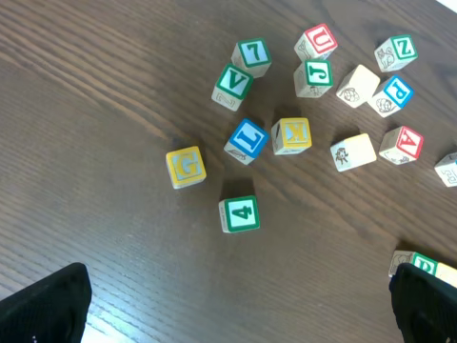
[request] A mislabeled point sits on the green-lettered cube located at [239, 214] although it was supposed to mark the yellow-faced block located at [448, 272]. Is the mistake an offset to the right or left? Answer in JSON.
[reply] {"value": "left"}
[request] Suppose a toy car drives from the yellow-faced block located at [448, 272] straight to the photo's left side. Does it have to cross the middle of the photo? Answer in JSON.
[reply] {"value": "yes"}
